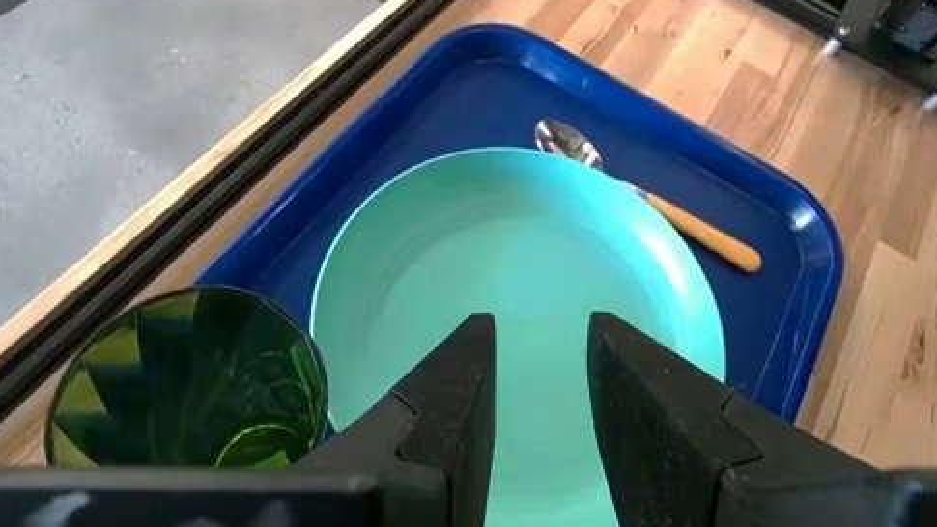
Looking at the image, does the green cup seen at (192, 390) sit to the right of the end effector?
No.

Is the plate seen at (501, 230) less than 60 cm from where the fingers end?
Yes.

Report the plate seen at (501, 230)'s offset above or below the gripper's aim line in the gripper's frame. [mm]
92 mm down.

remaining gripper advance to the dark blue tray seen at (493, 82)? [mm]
438 mm.

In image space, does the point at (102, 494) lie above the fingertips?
No.

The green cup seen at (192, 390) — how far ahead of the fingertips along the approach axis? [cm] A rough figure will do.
14 cm.

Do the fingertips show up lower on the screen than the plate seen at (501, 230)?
Yes.

